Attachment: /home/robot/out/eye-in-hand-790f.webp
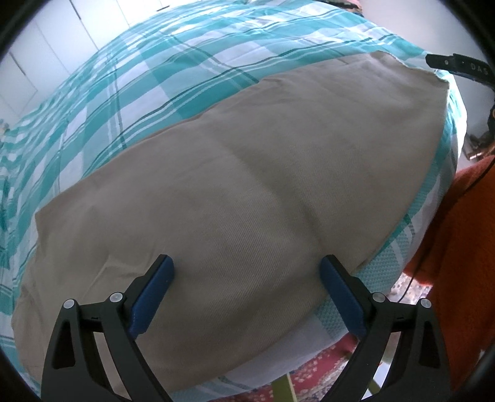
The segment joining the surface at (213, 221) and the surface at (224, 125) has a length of 86 millimetres.
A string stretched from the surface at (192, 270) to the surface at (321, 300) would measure 83 millimetres.
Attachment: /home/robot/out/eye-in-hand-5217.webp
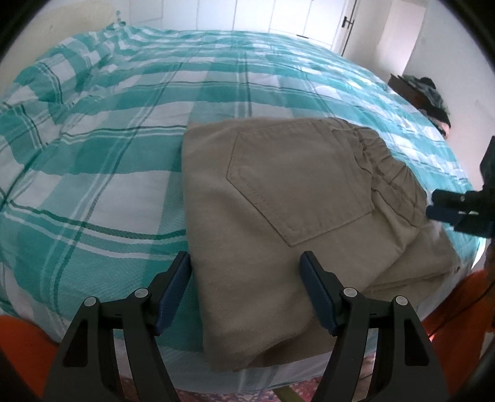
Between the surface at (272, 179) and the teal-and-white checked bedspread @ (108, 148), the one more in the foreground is the surface at (272, 179).
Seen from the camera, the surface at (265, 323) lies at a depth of 89 millimetres.
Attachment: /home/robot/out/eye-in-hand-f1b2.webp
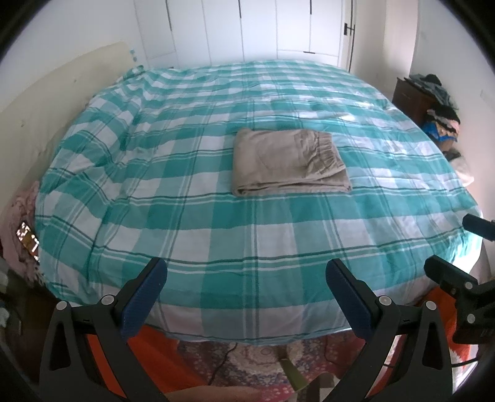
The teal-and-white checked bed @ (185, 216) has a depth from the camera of 429 millimetres.
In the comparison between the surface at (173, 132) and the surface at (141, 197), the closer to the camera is the surface at (141, 197).
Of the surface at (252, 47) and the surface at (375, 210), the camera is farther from the surface at (252, 47).
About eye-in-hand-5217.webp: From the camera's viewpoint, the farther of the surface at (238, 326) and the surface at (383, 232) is the surface at (383, 232).
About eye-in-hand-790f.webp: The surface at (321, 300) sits 101 millimetres from the camera.
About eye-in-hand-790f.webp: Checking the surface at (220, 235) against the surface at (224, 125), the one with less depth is the surface at (220, 235).
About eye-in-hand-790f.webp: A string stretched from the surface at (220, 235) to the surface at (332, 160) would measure 94 millimetres.
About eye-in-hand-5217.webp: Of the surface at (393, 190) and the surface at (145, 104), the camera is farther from the surface at (145, 104).
